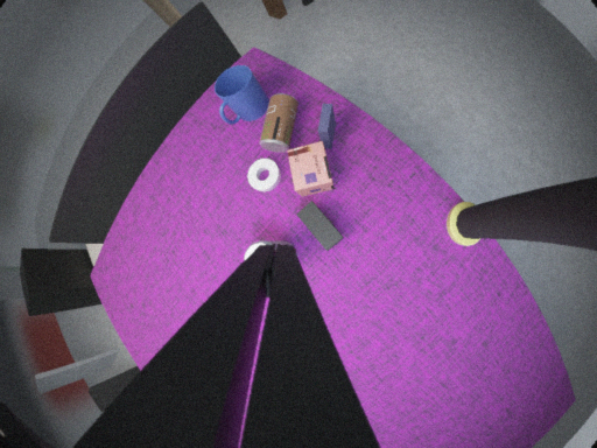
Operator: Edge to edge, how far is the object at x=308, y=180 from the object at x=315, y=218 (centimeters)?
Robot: 2.4
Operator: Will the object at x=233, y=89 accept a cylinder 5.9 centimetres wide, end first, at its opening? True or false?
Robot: True
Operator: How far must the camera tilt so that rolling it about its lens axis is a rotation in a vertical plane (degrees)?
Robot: 76
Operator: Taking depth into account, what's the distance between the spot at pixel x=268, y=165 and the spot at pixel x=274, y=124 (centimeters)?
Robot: 9.1
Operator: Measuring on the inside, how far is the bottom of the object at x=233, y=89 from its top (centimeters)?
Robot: 11.5
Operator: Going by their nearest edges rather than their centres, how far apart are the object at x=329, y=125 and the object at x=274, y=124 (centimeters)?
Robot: 6.7
